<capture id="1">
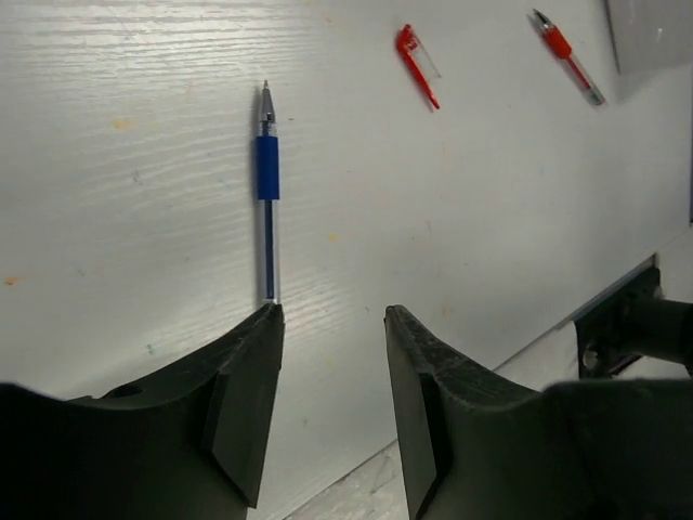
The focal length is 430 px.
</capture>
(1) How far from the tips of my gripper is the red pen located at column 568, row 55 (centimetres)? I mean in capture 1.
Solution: 32.1 cm.
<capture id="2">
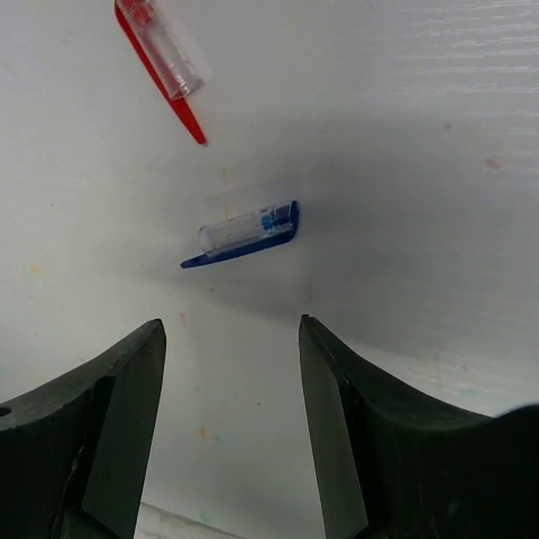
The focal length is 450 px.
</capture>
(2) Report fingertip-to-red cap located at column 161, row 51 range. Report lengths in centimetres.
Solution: 9.1 cm.
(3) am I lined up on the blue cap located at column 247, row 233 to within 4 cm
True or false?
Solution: True.
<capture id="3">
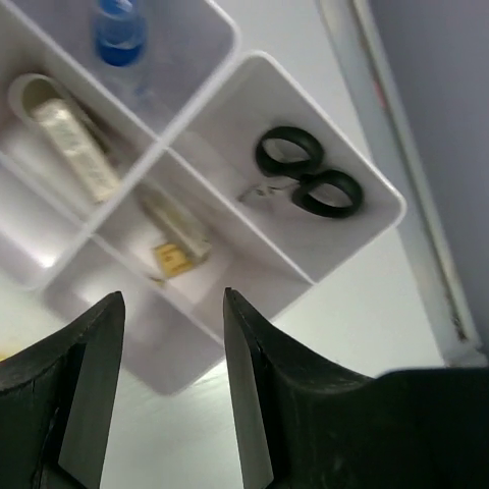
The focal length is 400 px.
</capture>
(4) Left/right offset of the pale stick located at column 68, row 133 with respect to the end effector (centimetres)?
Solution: 5.3 cm left.
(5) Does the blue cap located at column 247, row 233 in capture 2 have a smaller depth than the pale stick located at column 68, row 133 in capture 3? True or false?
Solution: True.
